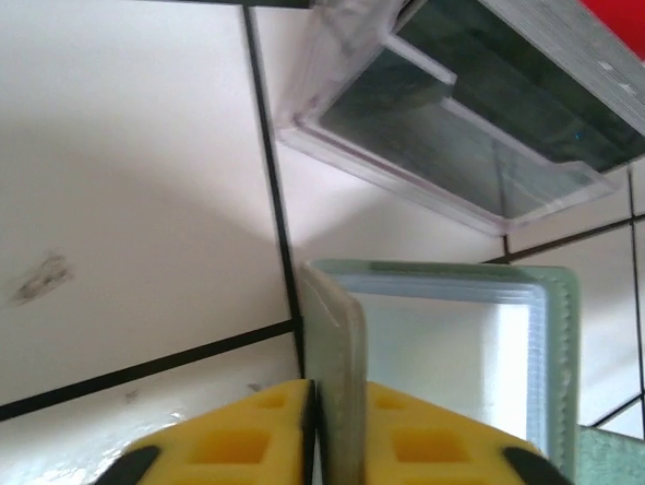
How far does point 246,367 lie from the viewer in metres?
0.132

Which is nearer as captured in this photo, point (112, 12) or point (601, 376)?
point (112, 12)

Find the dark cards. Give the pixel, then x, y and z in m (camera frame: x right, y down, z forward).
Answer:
(501, 75), at (0.046, -0.042, 0.109)

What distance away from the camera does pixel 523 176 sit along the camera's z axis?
14.6cm

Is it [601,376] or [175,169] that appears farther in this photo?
[601,376]

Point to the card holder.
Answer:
(345, 338)

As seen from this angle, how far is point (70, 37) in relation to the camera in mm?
107

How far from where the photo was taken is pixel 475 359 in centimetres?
11.6

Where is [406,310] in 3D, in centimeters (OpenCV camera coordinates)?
(2.3, 1.9, 11.8)

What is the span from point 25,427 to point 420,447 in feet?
0.322

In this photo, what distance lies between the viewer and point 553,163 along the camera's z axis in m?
0.138

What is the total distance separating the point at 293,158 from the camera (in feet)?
0.448

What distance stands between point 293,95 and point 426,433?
4.13 inches

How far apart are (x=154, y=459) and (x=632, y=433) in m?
0.277

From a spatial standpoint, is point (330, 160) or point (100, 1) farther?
point (330, 160)

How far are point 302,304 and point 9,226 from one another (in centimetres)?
7.9

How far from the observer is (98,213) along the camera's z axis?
0.112 metres

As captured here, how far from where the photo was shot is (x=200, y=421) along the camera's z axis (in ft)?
0.235

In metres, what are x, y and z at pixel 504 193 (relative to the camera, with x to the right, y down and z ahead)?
(0.068, -0.018, 0.160)
